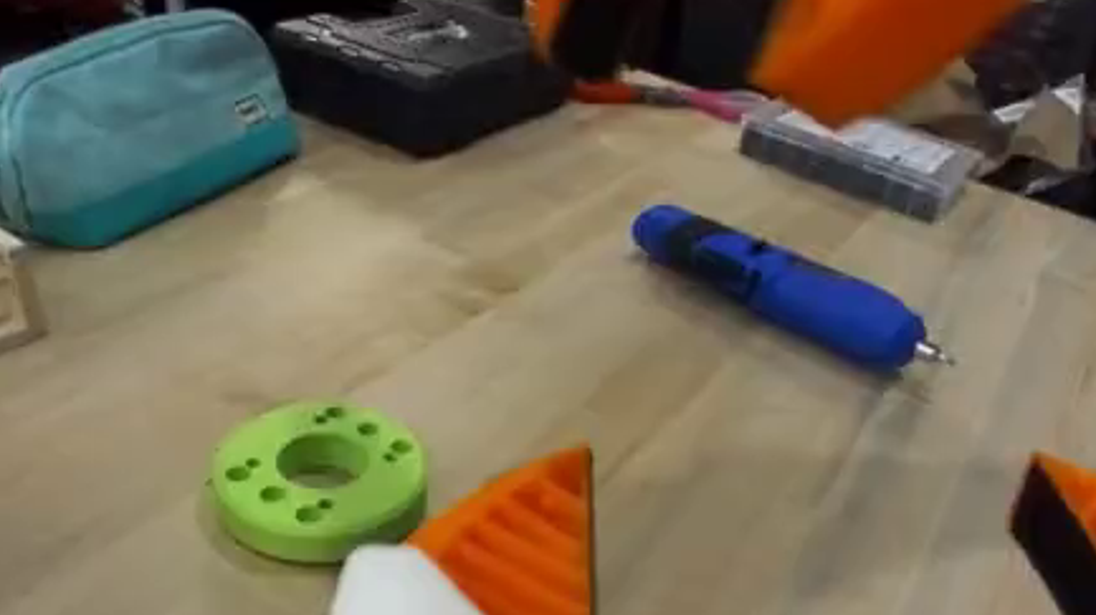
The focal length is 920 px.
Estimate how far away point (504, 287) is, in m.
0.576
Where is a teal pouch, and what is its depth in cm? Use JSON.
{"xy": [130, 122], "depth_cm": 54.5}
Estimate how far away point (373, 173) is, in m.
0.681
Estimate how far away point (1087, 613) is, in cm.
15.7
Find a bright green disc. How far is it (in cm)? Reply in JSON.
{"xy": [322, 464], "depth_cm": 41.3}
